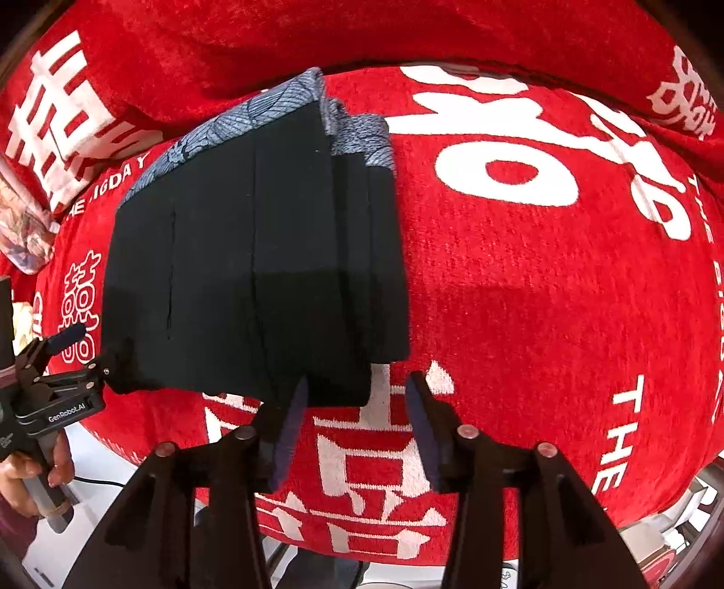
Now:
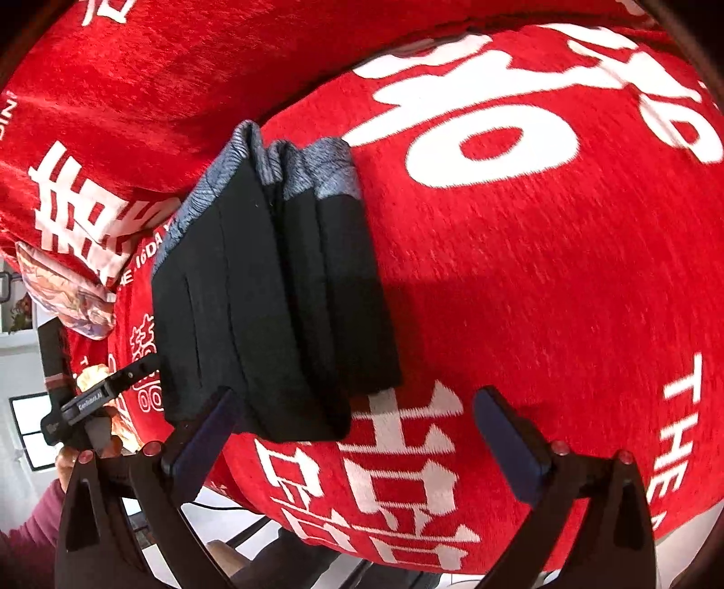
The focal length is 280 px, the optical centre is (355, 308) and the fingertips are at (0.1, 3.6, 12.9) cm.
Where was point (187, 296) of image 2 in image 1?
[170, 234]
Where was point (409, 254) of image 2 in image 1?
[425, 242]
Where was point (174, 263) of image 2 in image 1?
[161, 192]
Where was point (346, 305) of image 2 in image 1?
[384, 272]
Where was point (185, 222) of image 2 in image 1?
[196, 146]
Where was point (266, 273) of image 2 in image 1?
[318, 224]
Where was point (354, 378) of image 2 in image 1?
[379, 349]
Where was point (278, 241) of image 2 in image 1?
[334, 193]
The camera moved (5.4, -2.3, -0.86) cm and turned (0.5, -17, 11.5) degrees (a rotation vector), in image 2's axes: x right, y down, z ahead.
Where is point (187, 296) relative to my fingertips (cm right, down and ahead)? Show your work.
In image 1: (170, 234)
Lens distortion: noticeable, but triangulation still works here
Without the rotation = (170, 234) rotated by (-0.5, 17, -11.5) degrees = (263, 272)
Parallax in x = 263 - 187 = 76 px
Pixels from centre = 263 - 355 = -92 px
Depth = (focal length * move right - pixels from centre * move ahead) / parallax = (280 * 5.4 - (-92) * (-0.86)) / 76 = (1512 - 79.12) / 76 = 1432.88 / 76 = 18.9 cm
Right of the camera ≈ -13.1 cm
Down from the camera ≈ -0.9 cm
Offset = (right, down, depth) - fingertips = (-13.1, -0.9, 18.9) - (0.1, 3.6, 12.9) = (-13.2, -4.5, 6.0) cm
Between the fingers? no
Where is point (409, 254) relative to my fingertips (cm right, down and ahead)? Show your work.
In image 1: (425, 242)
Lens distortion: small
Without the rotation = (425, 242) rotated by (-0.5, 17, -11.5) degrees = (505, 214)
Parallax in x = 505 - 409 = 96 px
Pixels from centre = 505 - 355 = 150 px
Depth = (focal length * move right - pixels from centre * move ahead) / parallax = (280 * 5.4 - 150 * (-0.86)) / 96 = (1512 - (-129)) / 96 = 1641 / 96 = 17.1 cm
Right of the camera = (x - centre x) * depth / focal length = (409 - 355) * 17.1 / 280 = 3.3 cm
Down from the camera = (y - centre y) * depth / focal length = (254 - 308) * 17.1 / 280 = -3.3 cm
Offset = (right, down, depth) - fingertips = (3.3, -3.3, 17.1) - (0.1, 3.6, 12.9) = (3.2, -6.9, 4.2) cm
Between the fingers? no
